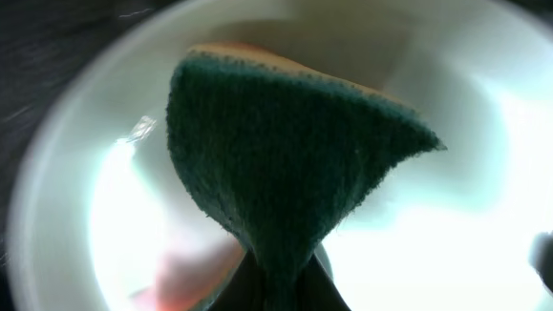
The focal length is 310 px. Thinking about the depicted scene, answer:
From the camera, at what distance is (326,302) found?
0.061 meters

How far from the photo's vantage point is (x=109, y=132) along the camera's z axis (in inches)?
3.96

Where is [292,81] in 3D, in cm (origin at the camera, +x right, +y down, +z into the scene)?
(0.4, -1.7, 7.3)

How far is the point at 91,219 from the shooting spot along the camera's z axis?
10.8 centimetres

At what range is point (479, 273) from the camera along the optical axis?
0.111m

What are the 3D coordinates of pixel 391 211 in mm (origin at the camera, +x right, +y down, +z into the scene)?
(39, 19, 104)

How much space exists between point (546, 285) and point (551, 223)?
2.4 cm

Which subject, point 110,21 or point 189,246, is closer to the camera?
point 110,21

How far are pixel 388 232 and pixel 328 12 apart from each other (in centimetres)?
7.4

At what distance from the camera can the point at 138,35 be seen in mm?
90

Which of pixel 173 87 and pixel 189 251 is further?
pixel 189 251

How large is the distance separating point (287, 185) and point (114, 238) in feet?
0.245

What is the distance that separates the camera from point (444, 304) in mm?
115

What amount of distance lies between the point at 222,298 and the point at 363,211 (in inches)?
2.31

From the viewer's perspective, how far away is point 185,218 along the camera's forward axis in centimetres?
10.8

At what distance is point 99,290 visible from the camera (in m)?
0.113

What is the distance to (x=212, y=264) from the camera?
0.367 feet

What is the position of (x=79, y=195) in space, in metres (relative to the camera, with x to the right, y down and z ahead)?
(-0.067, 0.013, 0.105)

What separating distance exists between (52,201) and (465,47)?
140 millimetres

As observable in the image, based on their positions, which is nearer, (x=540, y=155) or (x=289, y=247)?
(x=289, y=247)

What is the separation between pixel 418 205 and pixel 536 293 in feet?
0.206
